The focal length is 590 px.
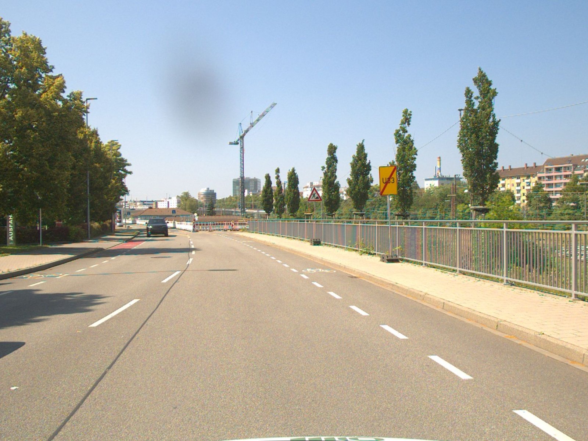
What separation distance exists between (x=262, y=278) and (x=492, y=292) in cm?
619

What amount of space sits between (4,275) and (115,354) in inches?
463

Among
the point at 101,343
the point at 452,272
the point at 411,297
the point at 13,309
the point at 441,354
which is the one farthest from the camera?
the point at 452,272

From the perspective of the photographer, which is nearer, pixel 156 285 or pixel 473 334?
pixel 473 334

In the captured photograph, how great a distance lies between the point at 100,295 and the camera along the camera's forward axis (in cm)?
1231

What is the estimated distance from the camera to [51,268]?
20.2 metres

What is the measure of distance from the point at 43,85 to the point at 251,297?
67.5ft

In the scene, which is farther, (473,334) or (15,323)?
(15,323)

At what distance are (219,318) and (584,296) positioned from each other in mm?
6350

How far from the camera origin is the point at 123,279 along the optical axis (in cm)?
1552

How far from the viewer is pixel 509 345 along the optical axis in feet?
23.7

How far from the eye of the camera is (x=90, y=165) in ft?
149

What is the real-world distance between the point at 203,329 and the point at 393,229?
13.3 meters

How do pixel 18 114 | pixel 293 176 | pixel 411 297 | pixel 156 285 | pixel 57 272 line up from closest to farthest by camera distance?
1. pixel 411 297
2. pixel 156 285
3. pixel 57 272
4. pixel 18 114
5. pixel 293 176

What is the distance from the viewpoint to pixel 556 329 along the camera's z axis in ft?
24.7

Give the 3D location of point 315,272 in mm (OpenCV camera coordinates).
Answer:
(624, 1424, 16955)

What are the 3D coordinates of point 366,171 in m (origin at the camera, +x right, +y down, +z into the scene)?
(3.80, -2.44, 30.87)

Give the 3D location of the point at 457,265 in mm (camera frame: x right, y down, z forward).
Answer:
(4242, 1122, 15285)

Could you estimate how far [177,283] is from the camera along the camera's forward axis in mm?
14180

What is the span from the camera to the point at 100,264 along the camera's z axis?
2156cm

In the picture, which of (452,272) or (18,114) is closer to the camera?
(452,272)

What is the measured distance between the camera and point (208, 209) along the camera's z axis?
73201 millimetres

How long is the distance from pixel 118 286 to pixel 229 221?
202ft
